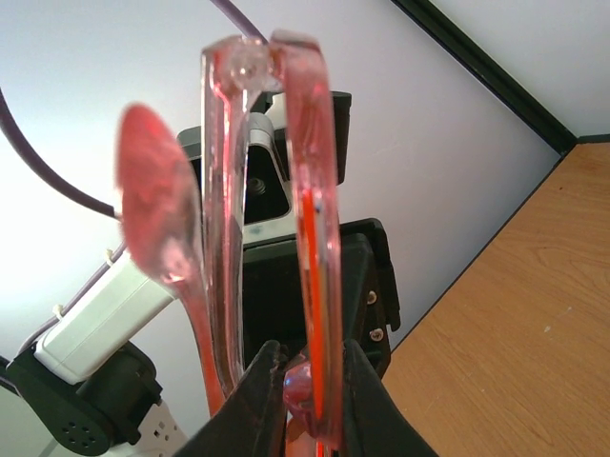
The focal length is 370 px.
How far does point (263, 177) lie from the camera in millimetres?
155

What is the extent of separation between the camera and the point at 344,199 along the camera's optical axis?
708mm

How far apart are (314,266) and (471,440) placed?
46.4 cm

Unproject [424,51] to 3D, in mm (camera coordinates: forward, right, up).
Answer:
(662, 215, 313)

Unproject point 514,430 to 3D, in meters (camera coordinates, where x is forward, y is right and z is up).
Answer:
(0.393, 0.223, -0.218)

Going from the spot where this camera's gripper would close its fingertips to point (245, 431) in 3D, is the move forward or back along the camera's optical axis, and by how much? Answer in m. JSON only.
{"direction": "back", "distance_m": 0.041}

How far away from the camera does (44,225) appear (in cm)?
67.5

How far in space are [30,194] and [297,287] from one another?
0.70 m

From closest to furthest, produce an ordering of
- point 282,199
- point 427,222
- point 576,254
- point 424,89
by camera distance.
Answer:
1. point 282,199
2. point 576,254
3. point 424,89
4. point 427,222

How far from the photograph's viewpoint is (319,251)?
7.8 centimetres

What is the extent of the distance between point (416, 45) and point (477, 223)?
13.91 inches

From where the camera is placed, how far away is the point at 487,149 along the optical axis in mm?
701

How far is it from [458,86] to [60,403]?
0.74m

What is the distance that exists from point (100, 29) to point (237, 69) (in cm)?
67.6

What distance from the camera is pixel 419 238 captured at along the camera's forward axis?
72.8 cm

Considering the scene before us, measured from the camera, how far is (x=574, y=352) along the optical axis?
394 mm

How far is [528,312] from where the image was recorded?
47.9cm

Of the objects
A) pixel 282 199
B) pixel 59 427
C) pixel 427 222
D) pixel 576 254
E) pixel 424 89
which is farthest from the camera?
pixel 427 222

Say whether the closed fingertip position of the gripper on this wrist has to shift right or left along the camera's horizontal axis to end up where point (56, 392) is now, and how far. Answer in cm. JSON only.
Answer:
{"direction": "left", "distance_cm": 23.1}

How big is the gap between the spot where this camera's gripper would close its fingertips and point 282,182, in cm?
8.4

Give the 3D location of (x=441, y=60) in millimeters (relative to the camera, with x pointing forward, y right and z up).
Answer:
(666, 247, 300)

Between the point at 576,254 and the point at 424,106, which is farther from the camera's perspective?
the point at 424,106

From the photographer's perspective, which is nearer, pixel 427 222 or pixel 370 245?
pixel 370 245

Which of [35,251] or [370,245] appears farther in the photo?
[35,251]

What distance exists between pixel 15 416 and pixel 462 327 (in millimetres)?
952

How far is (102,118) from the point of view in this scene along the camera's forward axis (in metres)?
0.64

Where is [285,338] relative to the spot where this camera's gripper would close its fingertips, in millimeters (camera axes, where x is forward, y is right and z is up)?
(86, -11, -22)
